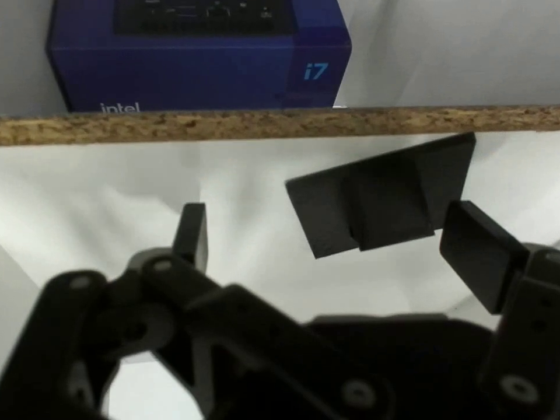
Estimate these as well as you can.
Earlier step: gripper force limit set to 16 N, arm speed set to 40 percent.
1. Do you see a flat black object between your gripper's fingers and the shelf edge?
Yes, you can see one.
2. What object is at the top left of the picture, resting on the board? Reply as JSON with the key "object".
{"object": "blue Intel i7 box"}
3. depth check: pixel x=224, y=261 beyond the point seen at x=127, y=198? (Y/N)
Y
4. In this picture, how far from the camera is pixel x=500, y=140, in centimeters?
about 16.7 centimeters
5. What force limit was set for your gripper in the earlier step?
The gripper force limit was set to 16 N.
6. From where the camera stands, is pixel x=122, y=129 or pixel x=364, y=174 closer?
pixel x=122, y=129
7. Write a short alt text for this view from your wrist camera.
A black robot gripper reaches toward a dark, flat object beneath a chipboard shelf edge, with a blue box above.
